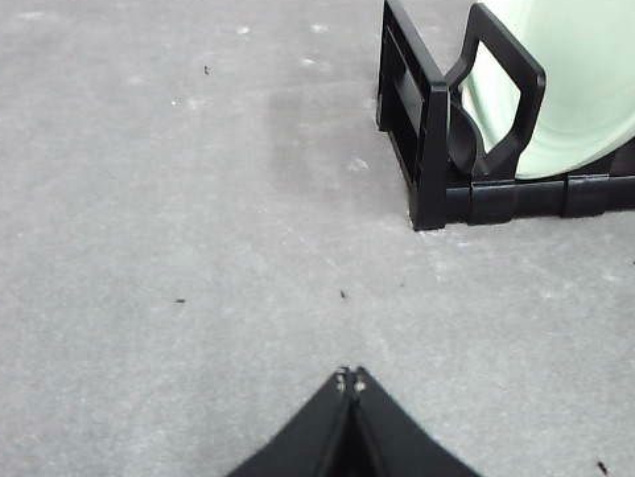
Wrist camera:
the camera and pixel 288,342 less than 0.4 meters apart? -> Yes
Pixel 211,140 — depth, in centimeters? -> Roughly 38.4 centimeters
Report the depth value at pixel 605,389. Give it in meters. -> Roughly 0.230 meters
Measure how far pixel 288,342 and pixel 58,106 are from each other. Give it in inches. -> Roughly 10.4 inches
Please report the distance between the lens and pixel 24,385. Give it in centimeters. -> Roughly 24.0 centimeters
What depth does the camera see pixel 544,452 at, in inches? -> Roughly 8.3 inches
